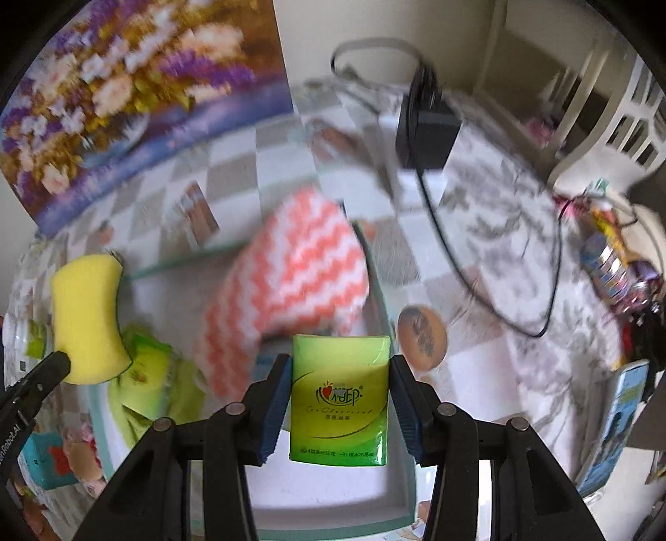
- i need the depth for the spot at pixel (x=431, y=402)
- That's 8.0 centimetres.
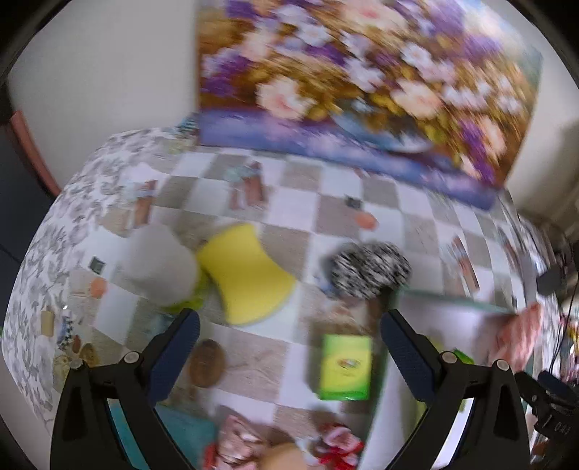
- i need the depth for the spot at pixel (x=286, y=110)
- That's 29.5 centimetres.
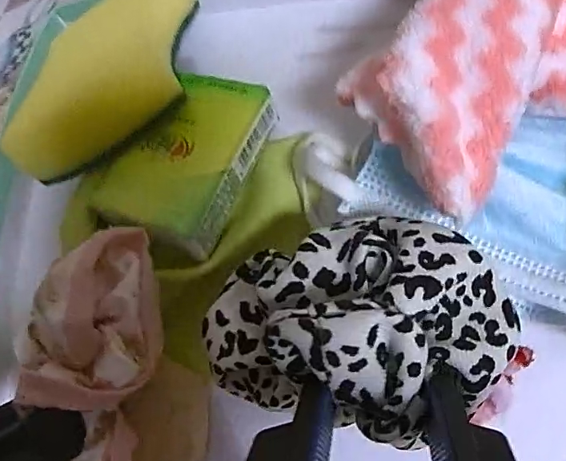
- i need the depth for the spot at pixel (x=67, y=264)
- That's 14.2 centimetres.
